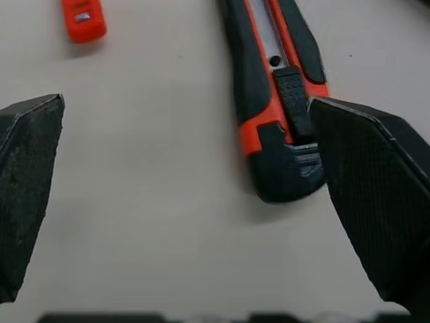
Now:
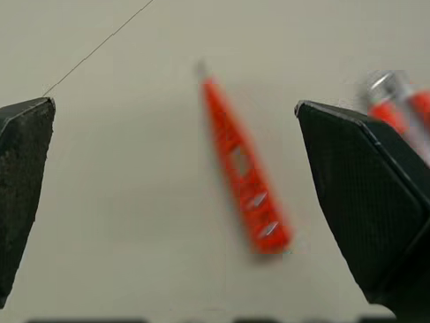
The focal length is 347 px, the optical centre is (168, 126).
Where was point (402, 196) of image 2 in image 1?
on the gripper
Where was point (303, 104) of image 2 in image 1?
on the gripper
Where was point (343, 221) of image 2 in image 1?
on the gripper
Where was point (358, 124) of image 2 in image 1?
on the gripper
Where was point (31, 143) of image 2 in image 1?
on the gripper
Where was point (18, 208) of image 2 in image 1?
on the gripper
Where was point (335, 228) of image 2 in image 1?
on the gripper
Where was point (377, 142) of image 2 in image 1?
on the gripper
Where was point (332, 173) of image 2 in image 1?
on the gripper
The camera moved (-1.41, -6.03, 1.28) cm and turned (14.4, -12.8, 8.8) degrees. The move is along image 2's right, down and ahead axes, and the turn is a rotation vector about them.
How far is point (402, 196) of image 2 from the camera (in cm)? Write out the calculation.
In image 1: it moves with the camera, so can't triangulate
Depth ≈ 6.0 cm
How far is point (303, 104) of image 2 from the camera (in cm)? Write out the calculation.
In image 1: it moves with the camera, so can't triangulate
Depth ≈ 10.0 cm
